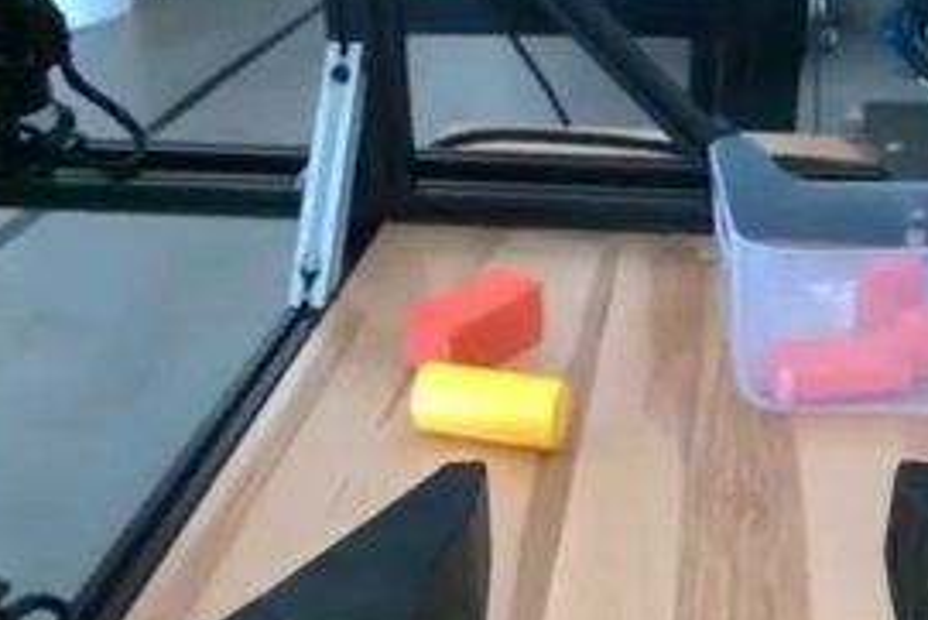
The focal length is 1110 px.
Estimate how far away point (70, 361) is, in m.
2.130
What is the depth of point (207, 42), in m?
3.978
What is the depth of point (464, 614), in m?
0.091
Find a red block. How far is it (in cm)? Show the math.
Position in the image: (470, 330)
Endpoints: (409, 318), (542, 318)
Size in the image = 542 - 409 = 133 px
Physical size ≈ 6.4 cm
Depth = focal length · physical size / size in the image = 1110 · 6.4 / 133 = 53.4 cm
